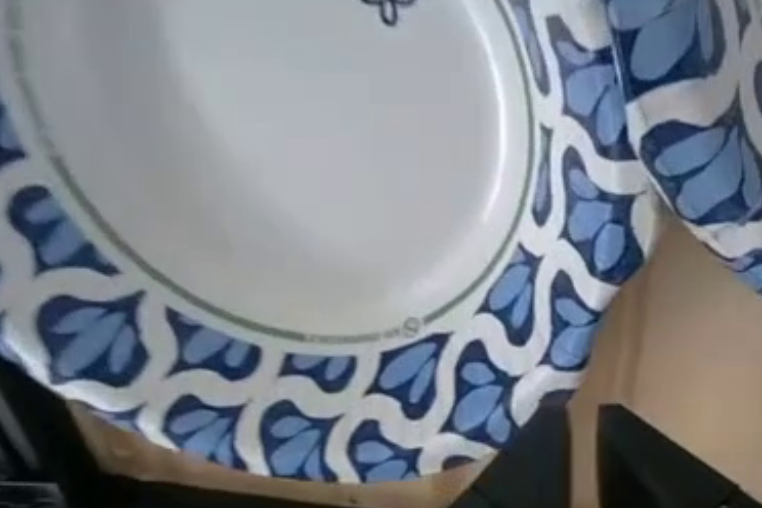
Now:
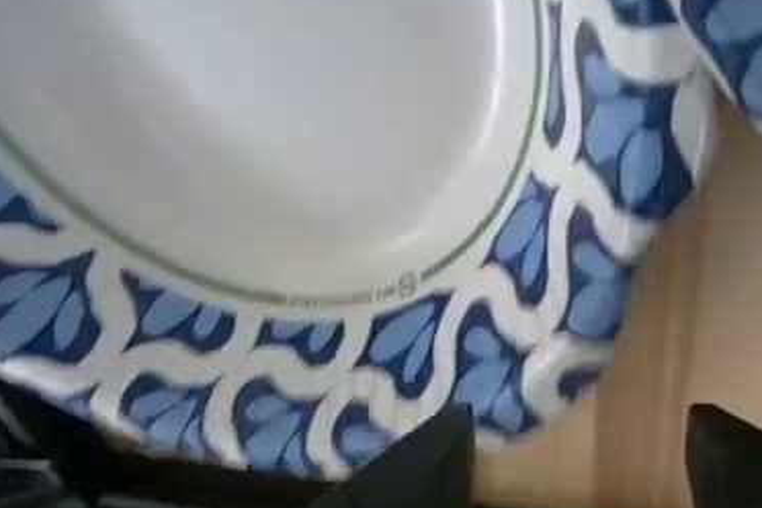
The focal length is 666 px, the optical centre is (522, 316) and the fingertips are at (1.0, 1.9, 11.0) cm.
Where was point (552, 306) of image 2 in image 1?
[537, 344]
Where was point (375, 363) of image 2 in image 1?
[384, 390]
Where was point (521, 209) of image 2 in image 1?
[510, 272]
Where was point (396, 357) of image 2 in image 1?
[402, 385]
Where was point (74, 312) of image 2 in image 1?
[127, 342]
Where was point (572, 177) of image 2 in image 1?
[555, 250]
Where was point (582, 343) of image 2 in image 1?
[560, 373]
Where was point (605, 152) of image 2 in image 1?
[582, 235]
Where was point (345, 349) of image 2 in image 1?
[357, 378]
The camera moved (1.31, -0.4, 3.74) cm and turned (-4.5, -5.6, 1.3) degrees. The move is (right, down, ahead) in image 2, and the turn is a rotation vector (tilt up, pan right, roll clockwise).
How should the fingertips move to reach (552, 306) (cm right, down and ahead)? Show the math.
Match in image 1: (537, 344)
Lens distortion: small
Corrected for the turn = (537, 344) rotated by (4.5, 5.6, -1.3) degrees = (603, 291)
Parallax in x = 603 - 552 = 51 px
Pixels from centre = 603 - 522 = 81 px
Depth = (focal length · move right - pixels from centre · move ahead) / parallax = (666 · 1.31 - 81 · 3.74) / 51 = (872.46 - 302.94) / 51 = 569.52 / 51 = 11.2 cm
Right of the camera = (x - centre x) · depth / focal length = (552 - 522) · 11.2 / 666 = 0.5 cm
Down from the camera = (y - centre y) · depth / focal length = (306 - 316) · 11.2 / 666 = -0.2 cm
From the fingertips = (right, down, depth) - fingertips = (0.5, -0.2, 11.2) - (1.0, 1.9, 11.0) = (-0.5, -2.1, 0.2) cm
Would closing now pinch that exact spot? no
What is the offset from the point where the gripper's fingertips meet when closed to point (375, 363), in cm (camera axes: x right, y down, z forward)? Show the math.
Match in image 1: (384, 390)
Lens distortion: small
Corrected for the turn = (384, 390) rotated by (4.5, 5.6, -1.3) degrees = (452, 339)
Parallax in x = 452 - 375 = 77 px
Pixels from centre = 452 - 522 = -70 px
Depth = (focal length · move right - pixels from centre · move ahead) / parallax = (666 · 1.31 - (-70) · 3.74) / 77 = (872.46 - (-261.8)) / 77 = 1134.26 / 77 = 14.7 cm
Right of the camera = (x - centre x) · depth / focal length = (375 - 522) · 14.7 / 666 = -3.2 cm
Down from the camera = (y - centre y) · depth / focal length = (363 - 316) · 14.7 / 666 = 1.0 cm
From the fingertips = (right, down, depth) - fingertips = (-3.2, 1.0, 14.7) - (1.0, 1.9, 11.0) = (-4.2, -0.9, 3.7) cm
Would closing now pinch that exact spot? no
